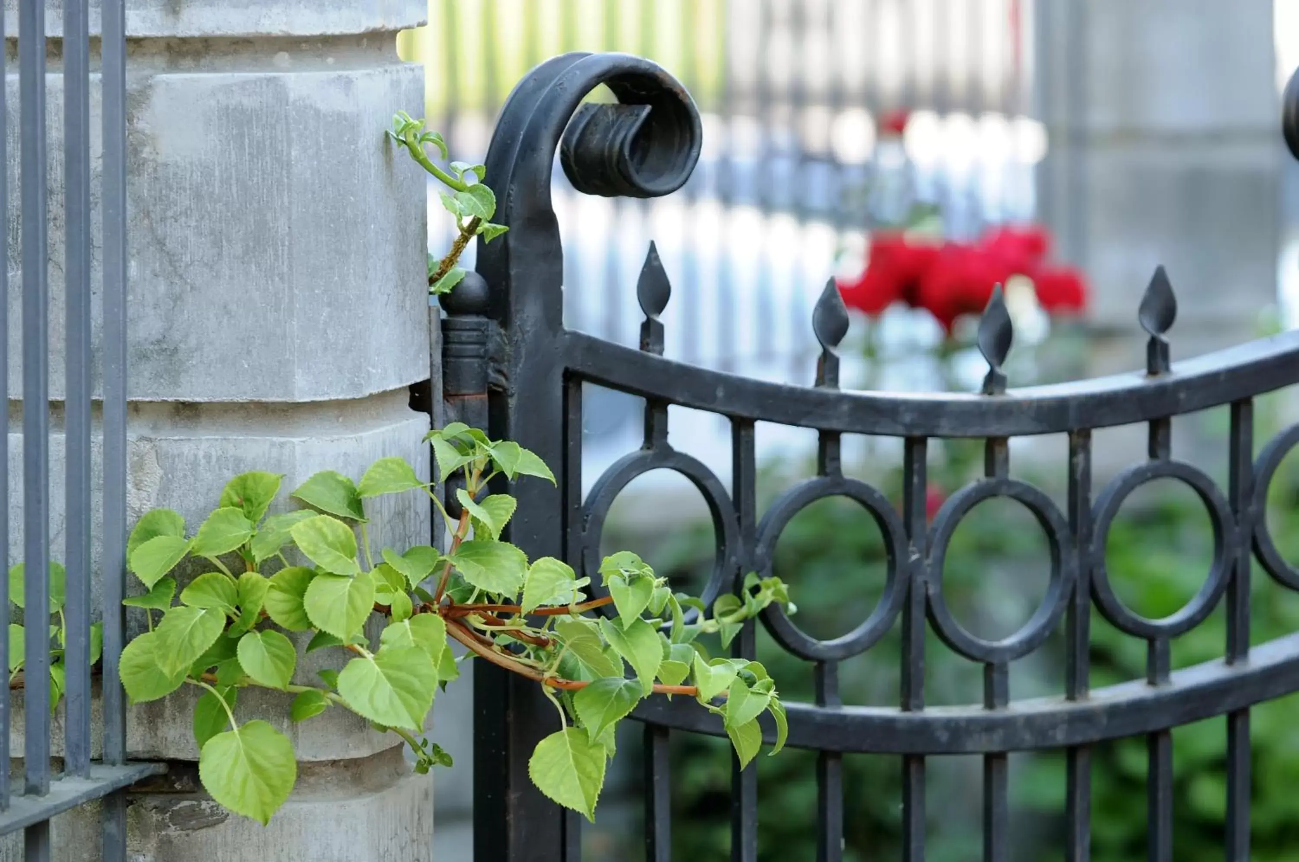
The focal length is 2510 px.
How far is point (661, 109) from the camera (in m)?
1.75
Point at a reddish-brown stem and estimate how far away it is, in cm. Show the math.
Position in the image: (528, 671)
Edges: (447, 632), (694, 695)
Apparent size = √((694 − 447)² + (695 − 632)²) = 255 px
Physical size ≈ 16.7 cm
Depth = focal length × physical size ÷ apparent size = 2510 × 16.7 ÷ 255 = 164.4 cm
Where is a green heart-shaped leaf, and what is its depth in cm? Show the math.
Position in the image: (250, 770)
Edges: (203, 747), (291, 791)
Apparent size = √((291 − 203)² + (791 − 747)²) = 98 px
Physical size ≈ 6.1 cm
Depth = focal length × physical size ÷ apparent size = 2510 × 6.1 ÷ 98 = 156.2 cm
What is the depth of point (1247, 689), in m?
1.99
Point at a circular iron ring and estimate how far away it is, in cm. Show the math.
Position in the image: (891, 575)
Edges: (833, 477), (838, 660)
Apparent size = √((838 − 833)² + (660 − 477)²) = 183 px
Physical size ≈ 13.5 cm
Depth = focal length × physical size ÷ apparent size = 2510 × 13.5 ÷ 183 = 185.2 cm
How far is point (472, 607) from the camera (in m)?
1.64
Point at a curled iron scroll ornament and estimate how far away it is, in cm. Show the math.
Position in the image: (589, 161)
Edges: (492, 314), (648, 62)
Apparent size = √((648 − 492)² + (314 − 62)²) = 296 px
Physical size ≈ 20.5 cm
Depth = focal length × physical size ÷ apparent size = 2510 × 20.5 ÷ 296 = 173.8 cm
